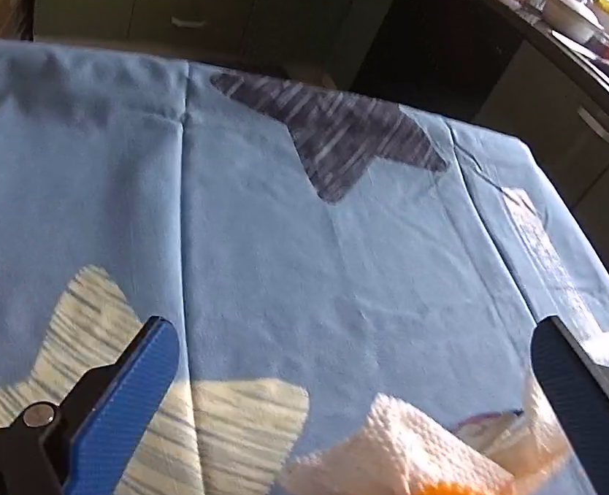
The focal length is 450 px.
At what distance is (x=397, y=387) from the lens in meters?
0.249

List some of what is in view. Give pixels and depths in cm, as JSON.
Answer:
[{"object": "blue tablecloth", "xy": [285, 233], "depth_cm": 29.7}]

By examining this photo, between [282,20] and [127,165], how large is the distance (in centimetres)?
162.7

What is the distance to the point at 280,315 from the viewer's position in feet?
0.842

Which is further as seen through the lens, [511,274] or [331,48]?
[331,48]

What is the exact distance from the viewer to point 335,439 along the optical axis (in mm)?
217

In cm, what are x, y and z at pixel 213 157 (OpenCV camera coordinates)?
(-6.7, -6.4, 31.7)

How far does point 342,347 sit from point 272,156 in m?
0.160

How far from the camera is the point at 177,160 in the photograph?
303 mm

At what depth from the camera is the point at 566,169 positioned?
2.916 ft

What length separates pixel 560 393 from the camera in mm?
90

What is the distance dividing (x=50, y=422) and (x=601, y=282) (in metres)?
0.473

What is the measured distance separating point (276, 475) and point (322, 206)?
0.637ft

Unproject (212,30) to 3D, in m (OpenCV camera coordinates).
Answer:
(-0.385, -0.846, 1.607)

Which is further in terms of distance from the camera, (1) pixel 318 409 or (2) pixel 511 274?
(2) pixel 511 274

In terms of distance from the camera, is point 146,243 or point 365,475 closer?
point 365,475

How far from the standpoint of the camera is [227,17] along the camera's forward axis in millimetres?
1581

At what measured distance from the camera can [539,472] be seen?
7.19 inches
